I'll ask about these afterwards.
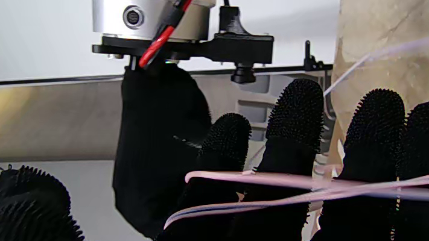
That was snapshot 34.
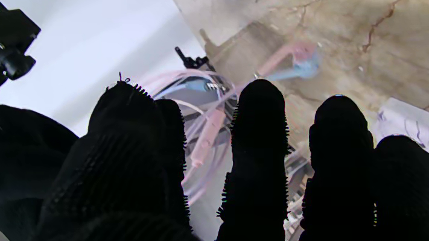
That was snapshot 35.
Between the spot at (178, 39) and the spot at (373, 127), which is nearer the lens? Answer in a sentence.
I'd say the spot at (373, 127).
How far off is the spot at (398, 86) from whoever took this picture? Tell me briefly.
Roughly 22.7 centimetres from the viewpoint.
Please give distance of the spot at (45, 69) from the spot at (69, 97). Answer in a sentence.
They're about 17.0 centimetres apart.
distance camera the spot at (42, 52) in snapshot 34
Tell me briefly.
Roughly 183.8 centimetres from the viewpoint.
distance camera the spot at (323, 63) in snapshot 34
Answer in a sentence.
I'd estimate 93.1 centimetres.
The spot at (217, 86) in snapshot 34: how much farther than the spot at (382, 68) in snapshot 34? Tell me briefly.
About 50.1 centimetres.
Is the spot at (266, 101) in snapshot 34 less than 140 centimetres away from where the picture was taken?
Yes
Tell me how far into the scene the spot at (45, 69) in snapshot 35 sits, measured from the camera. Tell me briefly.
153.2 centimetres or so.
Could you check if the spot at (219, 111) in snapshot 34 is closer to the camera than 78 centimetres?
No
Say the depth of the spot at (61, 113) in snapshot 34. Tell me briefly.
Maybe 101.1 centimetres.
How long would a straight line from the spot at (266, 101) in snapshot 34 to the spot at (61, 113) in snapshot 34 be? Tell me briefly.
roughly 60.0 centimetres
